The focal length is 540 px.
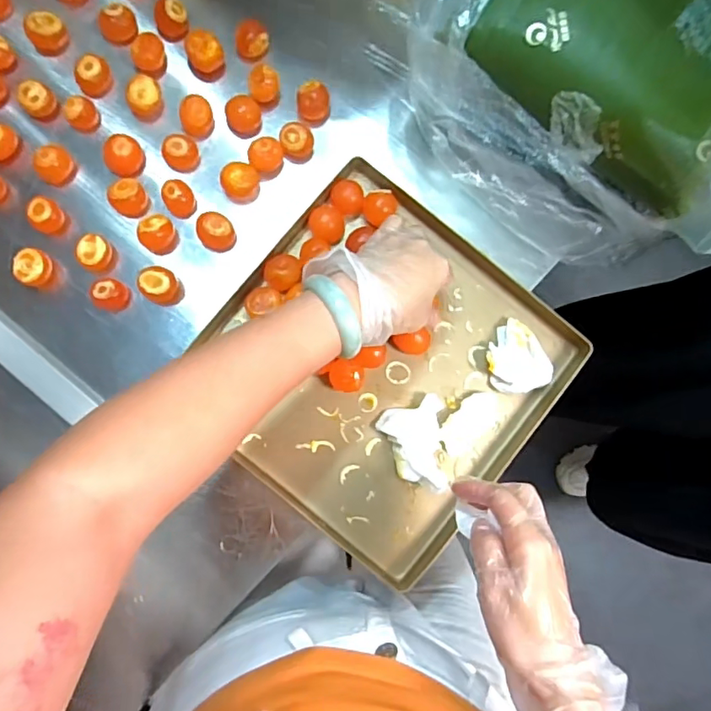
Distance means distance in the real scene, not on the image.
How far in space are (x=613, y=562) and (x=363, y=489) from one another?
1164 millimetres

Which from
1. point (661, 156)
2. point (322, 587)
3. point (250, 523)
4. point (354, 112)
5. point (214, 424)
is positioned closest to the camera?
point (214, 424)

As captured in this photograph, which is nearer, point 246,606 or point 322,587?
point 246,606

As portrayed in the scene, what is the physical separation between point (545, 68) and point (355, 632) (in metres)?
0.45

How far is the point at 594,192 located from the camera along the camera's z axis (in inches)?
17.87

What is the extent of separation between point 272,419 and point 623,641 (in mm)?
1366

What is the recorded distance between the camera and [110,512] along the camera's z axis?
0.843ft

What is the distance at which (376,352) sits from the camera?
488 millimetres

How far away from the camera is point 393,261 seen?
400mm

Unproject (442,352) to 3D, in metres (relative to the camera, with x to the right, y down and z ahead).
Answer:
(0.082, -0.002, 0.506)

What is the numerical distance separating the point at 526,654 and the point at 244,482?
277 millimetres

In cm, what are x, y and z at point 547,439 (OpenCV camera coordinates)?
(48.7, 21.5, 135.0)

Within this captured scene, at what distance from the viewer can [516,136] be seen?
0.44 meters

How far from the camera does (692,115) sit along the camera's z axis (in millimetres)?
395

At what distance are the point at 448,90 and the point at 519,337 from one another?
0.714ft

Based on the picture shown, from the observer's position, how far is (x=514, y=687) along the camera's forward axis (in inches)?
12.13

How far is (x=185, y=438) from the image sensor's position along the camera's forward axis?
282 mm

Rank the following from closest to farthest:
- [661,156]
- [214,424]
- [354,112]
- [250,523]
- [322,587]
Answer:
1. [214,424]
2. [661,156]
3. [250,523]
4. [322,587]
5. [354,112]

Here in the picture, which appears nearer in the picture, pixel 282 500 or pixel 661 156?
pixel 661 156

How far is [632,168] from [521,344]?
16.6cm

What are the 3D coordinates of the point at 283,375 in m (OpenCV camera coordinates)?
(-0.044, 0.013, 0.331)

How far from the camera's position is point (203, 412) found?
0.947ft
